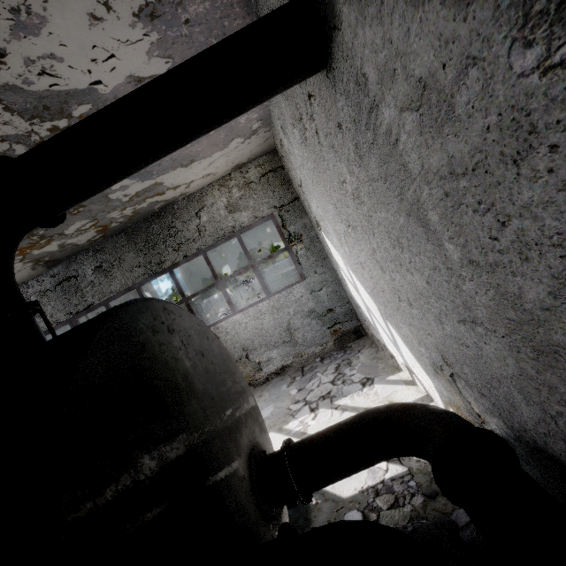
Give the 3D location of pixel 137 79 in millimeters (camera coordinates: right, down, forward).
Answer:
(-2225, -3118, 4328)

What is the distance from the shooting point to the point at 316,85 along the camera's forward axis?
3.23 metres

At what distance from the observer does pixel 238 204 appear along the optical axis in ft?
30.8

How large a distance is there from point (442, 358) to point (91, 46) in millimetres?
5915

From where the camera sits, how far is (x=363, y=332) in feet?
31.4

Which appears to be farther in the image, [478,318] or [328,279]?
[328,279]

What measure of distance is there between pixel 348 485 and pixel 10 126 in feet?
23.6

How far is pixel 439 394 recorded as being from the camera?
4.53 metres

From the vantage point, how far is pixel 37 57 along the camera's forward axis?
3.40 meters

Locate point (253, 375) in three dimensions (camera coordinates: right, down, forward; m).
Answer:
(-1.03, 3.21, 9.82)

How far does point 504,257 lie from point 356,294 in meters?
5.99

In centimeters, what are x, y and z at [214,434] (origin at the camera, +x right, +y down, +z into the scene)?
(-74, 165, 307)

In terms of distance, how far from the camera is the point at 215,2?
3.78 metres

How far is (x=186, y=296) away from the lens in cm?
975

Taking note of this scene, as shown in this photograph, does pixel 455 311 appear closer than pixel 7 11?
Yes

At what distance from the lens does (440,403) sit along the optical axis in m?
4.69

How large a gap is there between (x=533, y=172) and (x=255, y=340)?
906 centimetres

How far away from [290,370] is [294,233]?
4.68 m

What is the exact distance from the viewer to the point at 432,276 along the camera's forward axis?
107 inches

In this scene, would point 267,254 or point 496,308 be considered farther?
point 267,254

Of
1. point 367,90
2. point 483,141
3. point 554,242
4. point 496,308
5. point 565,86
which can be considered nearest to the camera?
point 565,86

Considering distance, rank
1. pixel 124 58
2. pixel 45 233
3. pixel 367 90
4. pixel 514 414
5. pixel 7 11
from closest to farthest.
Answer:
pixel 367 90
pixel 514 414
pixel 7 11
pixel 124 58
pixel 45 233

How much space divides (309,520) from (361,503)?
0.78 meters
